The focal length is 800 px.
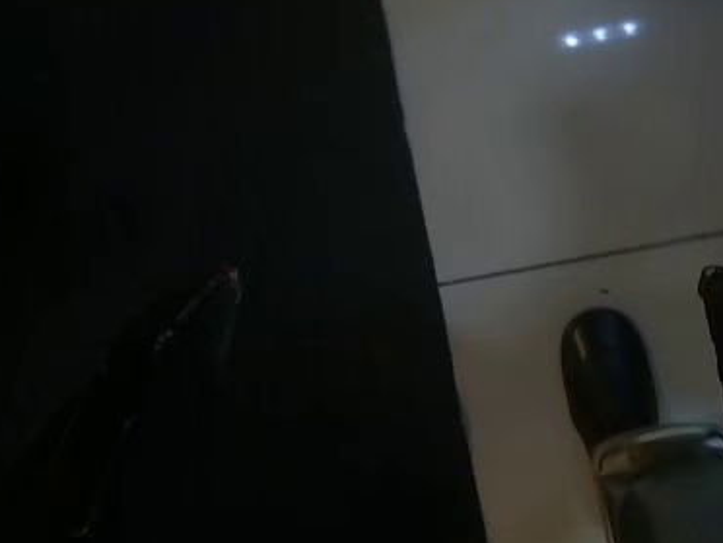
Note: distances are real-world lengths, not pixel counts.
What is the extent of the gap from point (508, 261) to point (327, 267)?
0.465 feet

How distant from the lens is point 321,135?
629 mm

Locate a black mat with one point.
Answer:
[92,246]

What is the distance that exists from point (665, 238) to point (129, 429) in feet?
1.870

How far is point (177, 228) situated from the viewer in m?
0.645

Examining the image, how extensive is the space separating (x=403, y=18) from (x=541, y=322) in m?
0.262

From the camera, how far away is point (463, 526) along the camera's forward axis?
2.032 feet

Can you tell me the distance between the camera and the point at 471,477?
0.617 metres

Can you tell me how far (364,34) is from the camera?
2.041 feet

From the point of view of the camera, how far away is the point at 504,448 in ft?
2.012

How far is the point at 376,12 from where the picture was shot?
620mm

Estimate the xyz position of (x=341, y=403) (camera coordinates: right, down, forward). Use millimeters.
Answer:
(-15, 103, 630)

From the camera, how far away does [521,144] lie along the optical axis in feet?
1.982

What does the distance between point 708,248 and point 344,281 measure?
28.1 centimetres

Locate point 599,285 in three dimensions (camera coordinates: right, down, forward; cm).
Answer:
(18.3, 1.0, 59.8)
